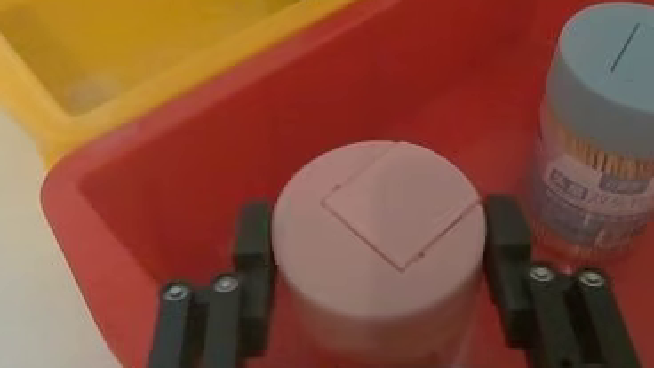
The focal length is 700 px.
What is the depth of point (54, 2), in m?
0.341
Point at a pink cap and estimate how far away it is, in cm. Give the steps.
Pixel: (377, 223)
Edges: (274, 252), (482, 252)
Span in the image = 482 - 274 = 208 px
Real span ≈ 4.7 cm
Depth = focal length * real span / span in the image = 700 * 4.7 / 208 = 15.8 cm
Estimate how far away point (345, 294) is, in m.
0.152
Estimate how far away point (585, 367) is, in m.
0.132
